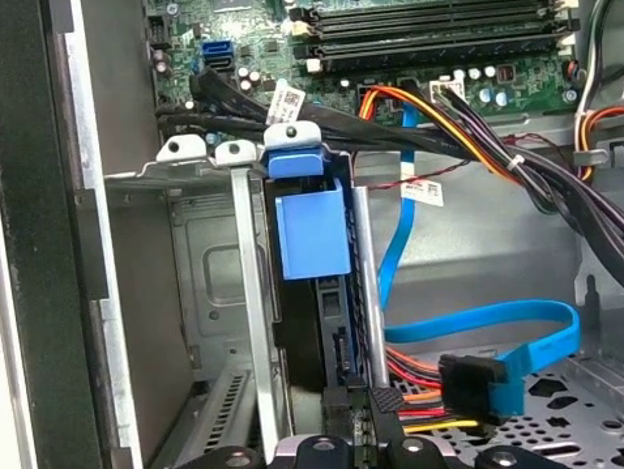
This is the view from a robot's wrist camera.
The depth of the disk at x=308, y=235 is 16 centimetres.
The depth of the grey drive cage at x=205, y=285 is 32 centimetres.
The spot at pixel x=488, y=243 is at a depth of 32 centimetres.
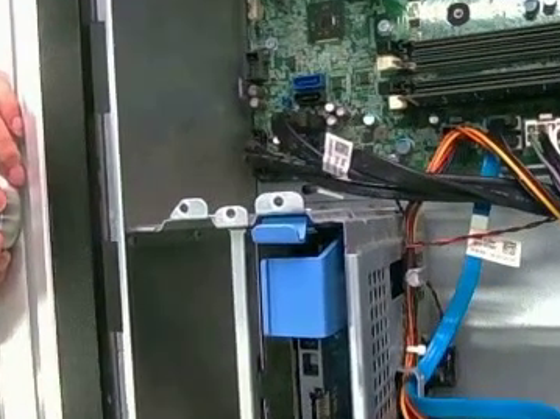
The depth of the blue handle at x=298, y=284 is 20 centimetres.
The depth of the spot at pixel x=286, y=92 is 36 centimetres.
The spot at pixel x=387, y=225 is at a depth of 26 centimetres.
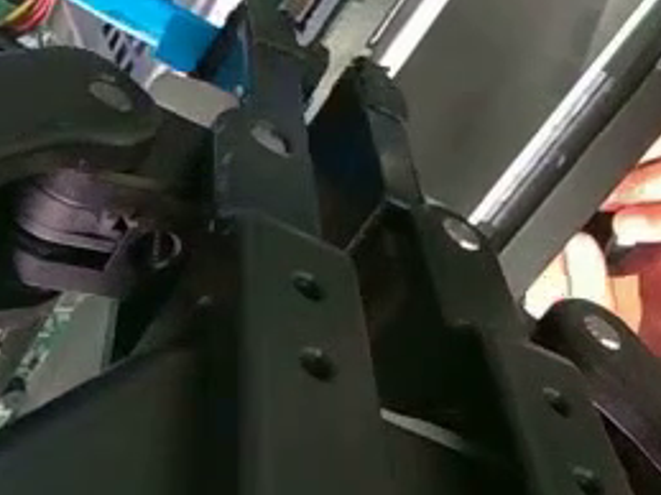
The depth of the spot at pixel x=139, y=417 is 8 centimetres.
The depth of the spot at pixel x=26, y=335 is 42 centimetres.
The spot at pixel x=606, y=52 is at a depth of 23 centimetres.
